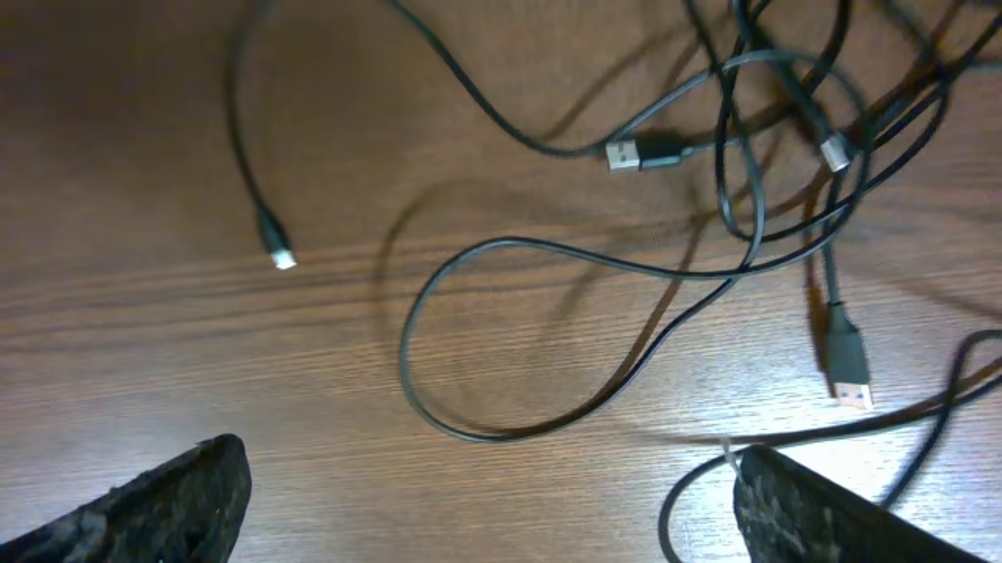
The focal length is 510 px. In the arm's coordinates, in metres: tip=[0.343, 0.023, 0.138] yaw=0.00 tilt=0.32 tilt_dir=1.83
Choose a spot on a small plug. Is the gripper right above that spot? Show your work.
Small plug: pixel (847, 368)
Spot straight below the gripper: (523, 319)
Error right in the image: about 0.139 m
Error up in the image: about -0.016 m
Image right, in the arm's axes = (cos(yaw), sin(yaw)) = (cos(0.00), sin(0.00)) = (1.000, 0.000)
Image up, in the arm's axes = (-sin(yaw), cos(yaw)) = (0.000, 1.000)
Move = error right * image right + error up * image up = 0.139 * (1.000, 0.000) + (-0.016) * (0.000, 1.000) = (0.139, -0.016) m
Target = tip + move = (0.343, 0.023) + (0.139, -0.016) = (0.482, 0.007) m
Length of the move = sqrt(0.139^2 + (-0.016)^2) = 0.140 m
Lined up (within 0.02 m)? 0.140 >= 0.02, so no
